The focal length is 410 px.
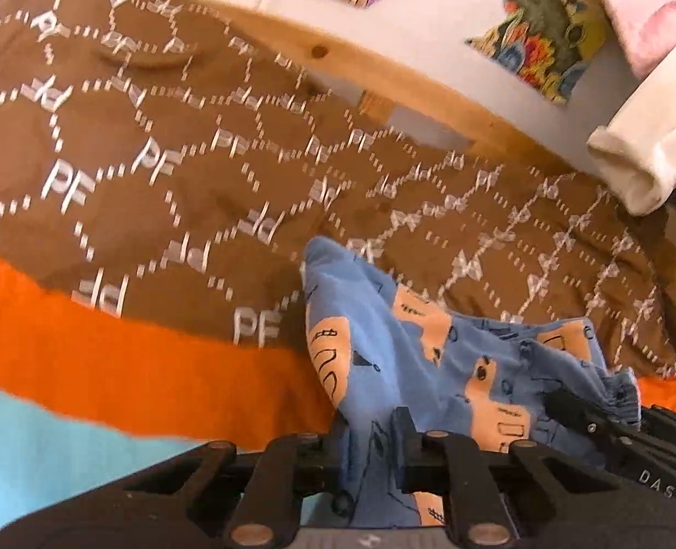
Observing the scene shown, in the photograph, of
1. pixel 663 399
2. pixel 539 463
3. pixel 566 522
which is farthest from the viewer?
pixel 663 399

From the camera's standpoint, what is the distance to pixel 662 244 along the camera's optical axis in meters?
0.52

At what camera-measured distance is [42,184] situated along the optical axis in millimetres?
195

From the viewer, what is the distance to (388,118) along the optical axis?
1.856 ft

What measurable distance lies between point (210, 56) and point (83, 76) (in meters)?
0.16

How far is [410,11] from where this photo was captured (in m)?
0.53

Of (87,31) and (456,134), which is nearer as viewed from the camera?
(87,31)

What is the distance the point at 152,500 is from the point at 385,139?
0.53 metres

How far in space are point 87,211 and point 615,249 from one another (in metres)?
0.60

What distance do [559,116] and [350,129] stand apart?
46.0 cm

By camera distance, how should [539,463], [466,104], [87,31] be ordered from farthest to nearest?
[466,104] > [87,31] > [539,463]

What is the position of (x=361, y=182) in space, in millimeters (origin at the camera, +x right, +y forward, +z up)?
(26, 461, 108)

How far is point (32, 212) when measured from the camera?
0.19 meters

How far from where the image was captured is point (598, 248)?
1.578 ft

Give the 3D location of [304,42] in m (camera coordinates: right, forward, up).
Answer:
(-0.051, 0.481, 0.315)

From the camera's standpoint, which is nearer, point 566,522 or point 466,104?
point 566,522

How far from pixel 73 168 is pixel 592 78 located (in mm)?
842

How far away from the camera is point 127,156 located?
248 millimetres

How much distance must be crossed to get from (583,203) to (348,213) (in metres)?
0.39

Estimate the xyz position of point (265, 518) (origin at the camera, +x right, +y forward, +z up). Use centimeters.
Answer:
(-1.4, 6.1, -4.2)

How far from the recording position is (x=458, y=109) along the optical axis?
1.863 feet

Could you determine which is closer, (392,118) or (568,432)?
(568,432)

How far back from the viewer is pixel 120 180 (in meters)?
0.24
